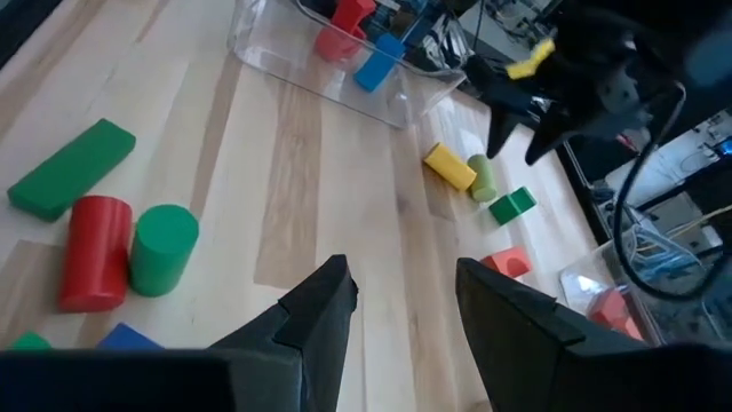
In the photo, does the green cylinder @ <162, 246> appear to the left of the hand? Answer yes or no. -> Yes.
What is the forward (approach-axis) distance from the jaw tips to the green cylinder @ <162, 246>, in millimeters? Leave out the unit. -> 69
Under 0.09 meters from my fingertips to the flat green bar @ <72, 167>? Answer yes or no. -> No.
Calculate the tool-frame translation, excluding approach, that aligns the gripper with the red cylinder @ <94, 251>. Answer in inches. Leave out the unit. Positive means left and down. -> +6.2, +1.4
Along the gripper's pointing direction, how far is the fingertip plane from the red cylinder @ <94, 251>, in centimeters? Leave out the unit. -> 7.9
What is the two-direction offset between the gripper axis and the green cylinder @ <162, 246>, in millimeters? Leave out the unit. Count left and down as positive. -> +115, +27
